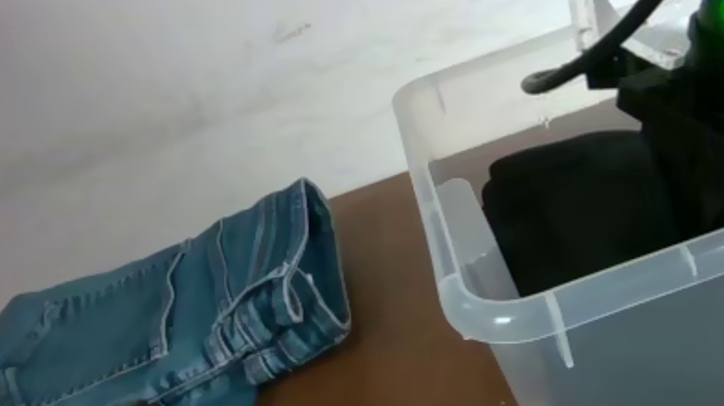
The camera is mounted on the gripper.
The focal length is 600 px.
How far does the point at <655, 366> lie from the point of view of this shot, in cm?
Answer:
18.9 cm
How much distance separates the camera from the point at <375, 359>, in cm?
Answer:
39.2 cm
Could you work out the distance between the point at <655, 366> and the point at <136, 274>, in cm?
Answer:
43.8 cm
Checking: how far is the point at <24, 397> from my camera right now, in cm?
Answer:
45.6 cm
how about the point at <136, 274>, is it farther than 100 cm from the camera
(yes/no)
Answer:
no
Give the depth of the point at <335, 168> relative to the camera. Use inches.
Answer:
25.2 in
